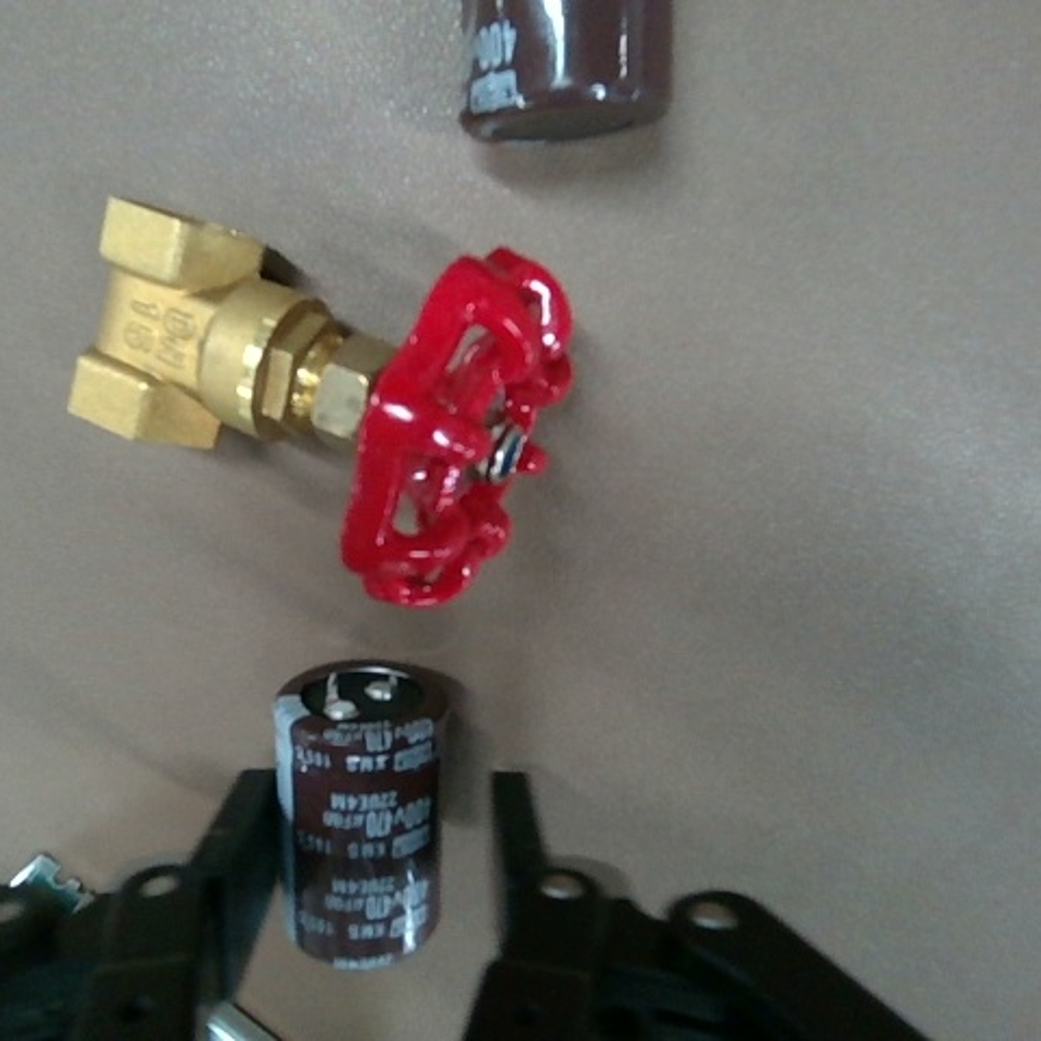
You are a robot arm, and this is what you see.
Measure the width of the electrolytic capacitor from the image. 27 millimetres.
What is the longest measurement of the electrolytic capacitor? 52 millimetres.
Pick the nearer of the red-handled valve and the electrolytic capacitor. The red-handled valve.
